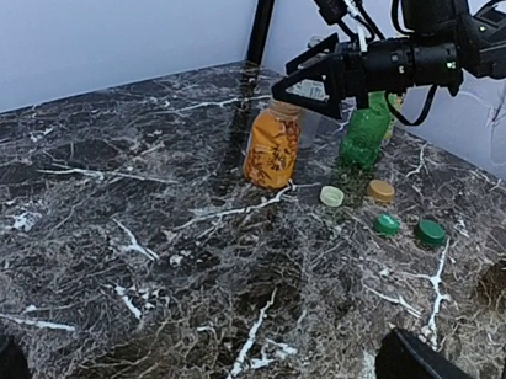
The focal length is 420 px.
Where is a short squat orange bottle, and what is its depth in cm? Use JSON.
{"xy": [273, 142], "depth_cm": 49.4}
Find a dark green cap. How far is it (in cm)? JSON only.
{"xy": [385, 224], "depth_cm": 46.9}
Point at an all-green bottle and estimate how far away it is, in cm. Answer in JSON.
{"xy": [367, 128], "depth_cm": 58.1}
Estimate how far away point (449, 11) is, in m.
0.363
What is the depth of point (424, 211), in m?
0.528
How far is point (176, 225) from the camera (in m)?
0.439
